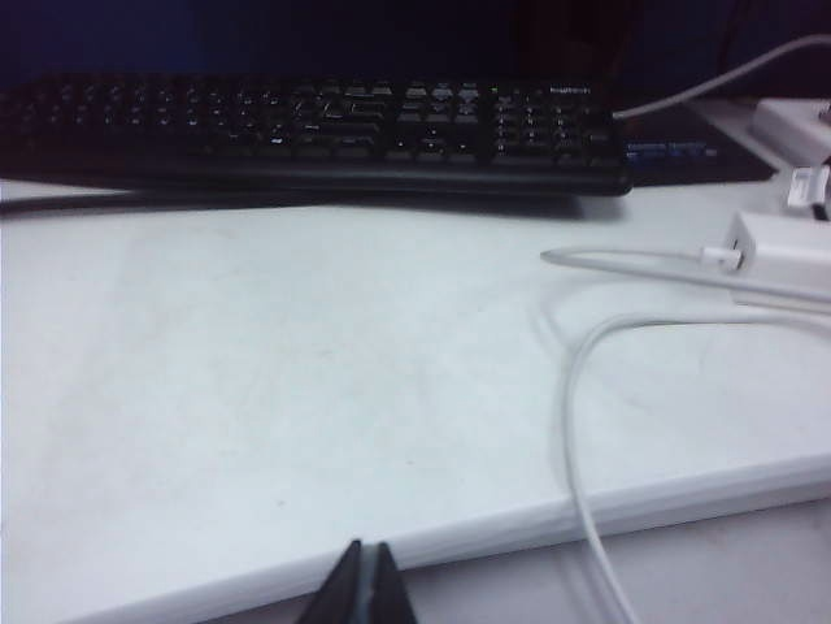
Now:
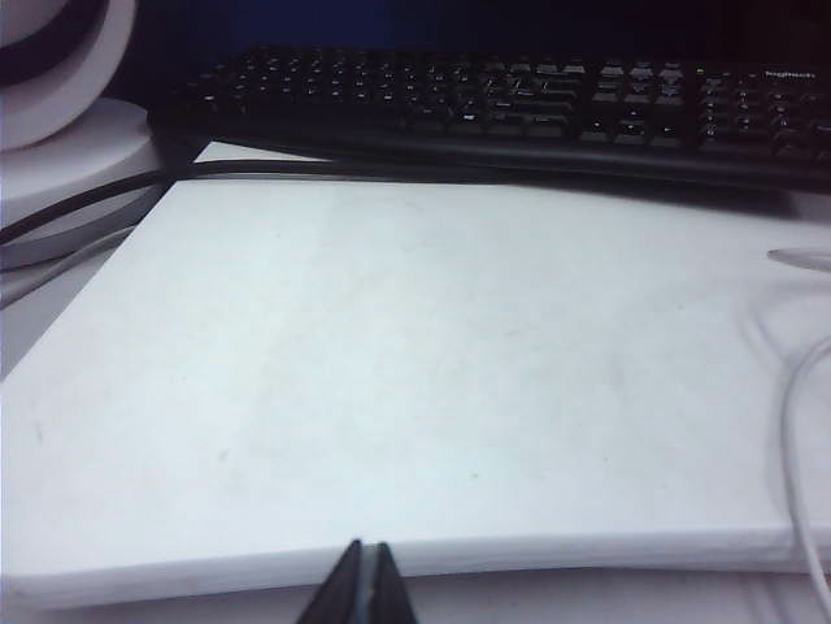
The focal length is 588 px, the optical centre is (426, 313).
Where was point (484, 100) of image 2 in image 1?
[293, 123]
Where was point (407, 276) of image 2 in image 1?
[215, 306]
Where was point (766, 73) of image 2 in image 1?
[550, 89]
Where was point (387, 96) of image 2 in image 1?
[192, 122]
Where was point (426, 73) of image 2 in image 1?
[234, 97]
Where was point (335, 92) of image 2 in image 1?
[136, 120]
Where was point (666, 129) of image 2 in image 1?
[462, 146]
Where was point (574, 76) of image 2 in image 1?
[380, 97]
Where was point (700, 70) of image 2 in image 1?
[494, 89]
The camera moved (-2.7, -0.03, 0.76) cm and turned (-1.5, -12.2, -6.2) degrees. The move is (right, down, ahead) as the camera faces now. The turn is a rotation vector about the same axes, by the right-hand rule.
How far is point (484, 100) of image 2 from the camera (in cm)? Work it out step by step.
In image 1: (293, 123)
Lens distortion: small
With the camera's turn undone = (293, 123) rotated by (1.5, 12.2, 6.2) degrees = (441, 104)
Disparity in x = 441 − 484 = -43 px
Pixels from centre = 441 − 426 = 15 px
Depth = (focal length × move right − pixels from centre × move ahead) / disparity = (588 × (-2.7) − 15 × 0.76) / (-43) = (-1587.6 − 11.4) / (-43) = -1599 / (-43) = 37.2 cm
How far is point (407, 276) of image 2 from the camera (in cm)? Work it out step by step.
In image 1: (215, 306)
Lens distortion: small
With the camera's turn undone = (215, 306) rotated by (1.5, 12.2, 6.2) degrees = (350, 276)
Disparity in x = 350 − 407 = -57 px
Pixels from centre = 350 − 426 = -76 px
Depth = (focal length × move right − pixels from centre × move ahead) / disparity = (588 × (-2.7) − (-76) × 0.76) / (-57) = (-1587.6 − (-57.76)) / (-57) = -1529.84 / (-57) = 26.8 cm
